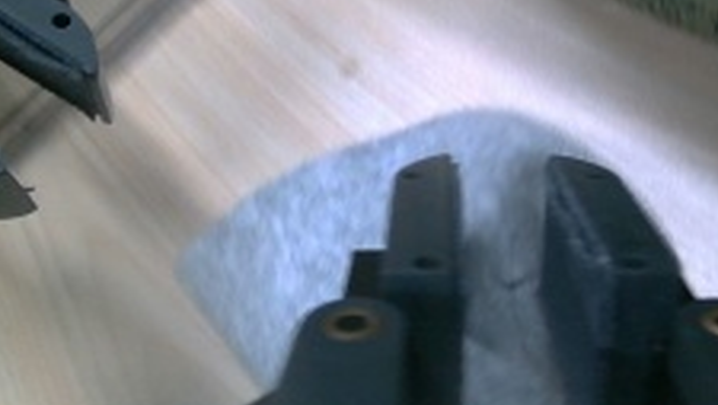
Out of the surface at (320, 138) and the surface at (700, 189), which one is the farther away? the surface at (320, 138)
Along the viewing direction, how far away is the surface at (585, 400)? 3.0 inches
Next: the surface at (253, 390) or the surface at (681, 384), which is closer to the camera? the surface at (681, 384)
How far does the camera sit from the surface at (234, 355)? 6.0 inches
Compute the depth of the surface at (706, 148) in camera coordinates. 4.9 inches
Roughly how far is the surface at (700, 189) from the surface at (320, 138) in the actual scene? 3.5 inches
